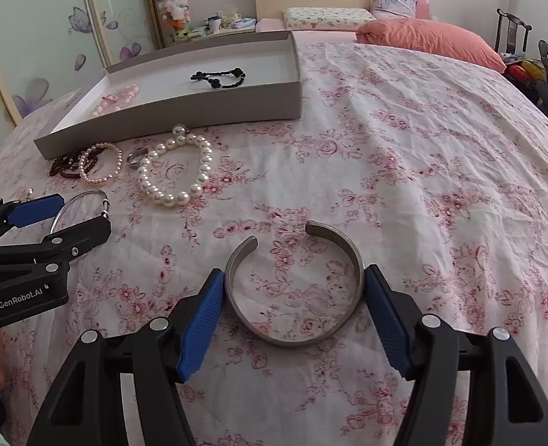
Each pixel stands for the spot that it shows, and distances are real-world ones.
Input: how far is it the spot at (299, 13) to the spot at (486, 201)
Roughly is fine.
Output: Close to 189 centimetres.
Input: how far is it the spot at (400, 189) to the spot at (165, 6)
Roughly is fine.
Output: Close to 224 centimetres.
Input: how far is it the spot at (272, 409) to the spot at (377, 228)
Roughly is fine.
Output: Close to 11 centimetres.
Input: Estimate the camera's range to the spot at (90, 217). Roughly is fine.
Output: Looks like 16 centimetres.
